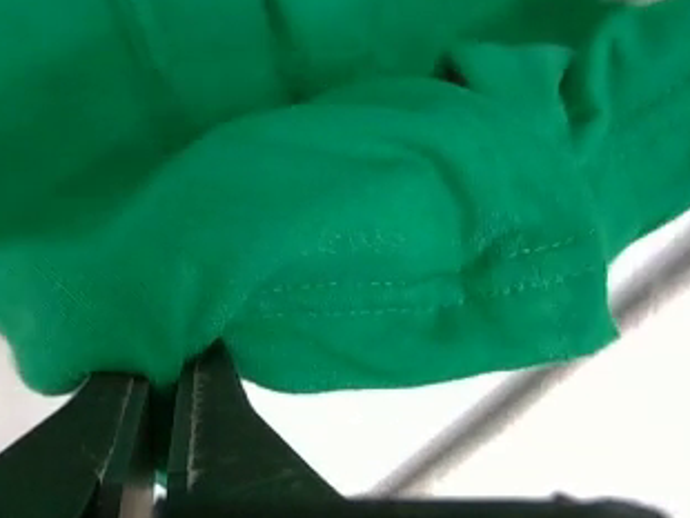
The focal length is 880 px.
How much distance separates the camera from the point at x=361, y=223?
(A) 7.6 centimetres
(B) 16.0 centimetres
Answer: (B) 16.0 centimetres
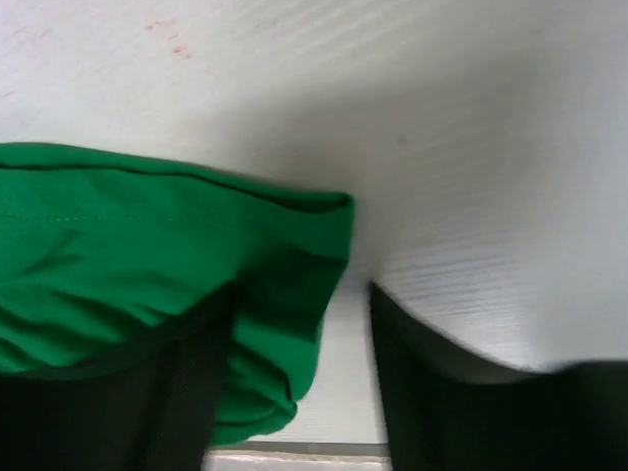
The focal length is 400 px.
How much distance separates the camera from the point at x=373, y=412?
(A) 11.5 centimetres
(B) 23.1 centimetres
Answer: (B) 23.1 centimetres
